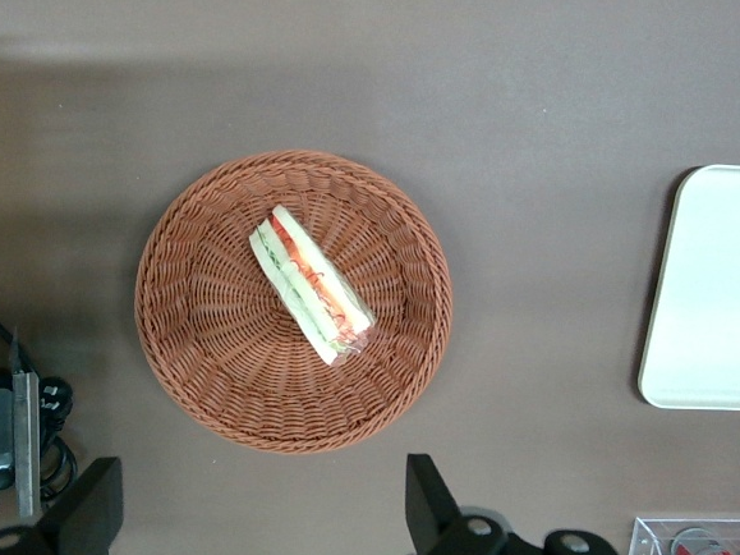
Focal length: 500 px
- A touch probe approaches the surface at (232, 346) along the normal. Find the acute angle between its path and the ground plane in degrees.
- 87 degrees.
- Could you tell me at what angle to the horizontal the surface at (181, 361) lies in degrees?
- 59 degrees.
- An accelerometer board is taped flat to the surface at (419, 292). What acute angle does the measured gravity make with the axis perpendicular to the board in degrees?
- 63 degrees.
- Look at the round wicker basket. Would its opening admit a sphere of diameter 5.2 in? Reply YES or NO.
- YES.
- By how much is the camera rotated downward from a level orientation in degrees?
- 75 degrees.
